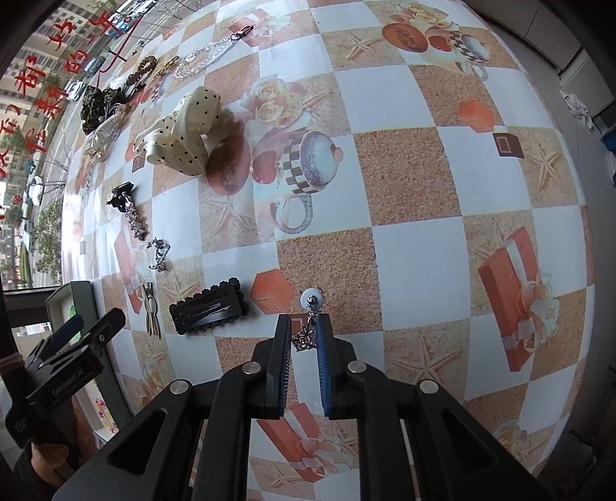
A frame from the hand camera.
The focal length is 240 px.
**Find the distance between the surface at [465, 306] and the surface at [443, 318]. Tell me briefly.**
Somewhere around 0.018 meters.

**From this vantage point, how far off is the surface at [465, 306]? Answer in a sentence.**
That's 0.126 meters.

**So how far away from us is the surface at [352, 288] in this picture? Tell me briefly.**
0.148 meters.

